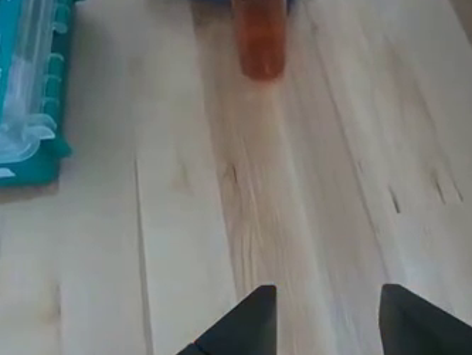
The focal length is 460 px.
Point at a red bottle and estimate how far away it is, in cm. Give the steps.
Position in the image: (265, 7)
Endpoints: (234, 22), (285, 22)
Span in the image = 285 − 234 = 51 px
Physical span ≈ 2.8 cm
Distance = focal length × physical span ÷ span in the image = 460 × 2.8 ÷ 51 = 25.3 cm
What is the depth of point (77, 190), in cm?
25.6
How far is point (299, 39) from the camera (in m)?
0.301
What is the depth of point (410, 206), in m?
0.255
